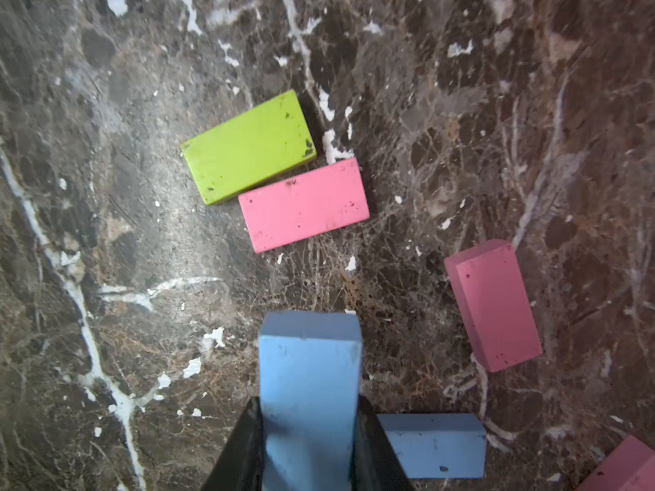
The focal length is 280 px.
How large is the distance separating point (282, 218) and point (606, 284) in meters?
0.181

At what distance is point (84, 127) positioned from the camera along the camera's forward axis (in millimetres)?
136

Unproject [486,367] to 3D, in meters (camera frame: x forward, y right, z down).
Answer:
(0.155, 0.085, 0.061)

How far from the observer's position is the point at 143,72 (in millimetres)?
134

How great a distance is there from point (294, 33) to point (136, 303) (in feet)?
0.526

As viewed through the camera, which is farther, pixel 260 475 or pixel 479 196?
pixel 479 196

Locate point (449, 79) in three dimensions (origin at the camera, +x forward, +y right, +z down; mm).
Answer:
(145, 60, -77)

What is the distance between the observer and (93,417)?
158 millimetres

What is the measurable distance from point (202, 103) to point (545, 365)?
23.5cm

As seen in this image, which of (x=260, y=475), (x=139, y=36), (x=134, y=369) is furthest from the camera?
(x=134, y=369)

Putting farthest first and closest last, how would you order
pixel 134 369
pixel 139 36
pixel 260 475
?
pixel 134 369 > pixel 139 36 > pixel 260 475

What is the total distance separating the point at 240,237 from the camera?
14.9 centimetres

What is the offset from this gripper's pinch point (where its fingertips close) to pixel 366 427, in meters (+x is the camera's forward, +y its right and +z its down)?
(-0.016, 0.019, -0.005)

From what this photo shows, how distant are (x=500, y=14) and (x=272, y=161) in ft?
0.418

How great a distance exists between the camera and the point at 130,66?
5.25 inches

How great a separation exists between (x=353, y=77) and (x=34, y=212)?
0.186 metres

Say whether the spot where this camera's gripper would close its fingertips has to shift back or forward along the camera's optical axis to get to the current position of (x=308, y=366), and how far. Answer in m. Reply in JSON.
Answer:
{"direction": "back", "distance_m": 0.017}

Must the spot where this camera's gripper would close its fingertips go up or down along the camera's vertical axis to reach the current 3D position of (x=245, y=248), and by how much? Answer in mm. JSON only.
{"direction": "up", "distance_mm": 51}

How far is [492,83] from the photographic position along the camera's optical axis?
5.77 inches

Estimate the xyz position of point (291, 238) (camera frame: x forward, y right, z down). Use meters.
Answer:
(0.136, -0.019, -0.003)

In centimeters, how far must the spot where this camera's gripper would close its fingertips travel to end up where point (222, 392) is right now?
9.3

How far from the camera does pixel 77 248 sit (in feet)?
0.471

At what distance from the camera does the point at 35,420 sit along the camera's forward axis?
155 mm

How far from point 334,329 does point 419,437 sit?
12.0 centimetres

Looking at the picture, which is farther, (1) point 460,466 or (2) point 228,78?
(1) point 460,466

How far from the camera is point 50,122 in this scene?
134 millimetres

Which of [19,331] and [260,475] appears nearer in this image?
[260,475]
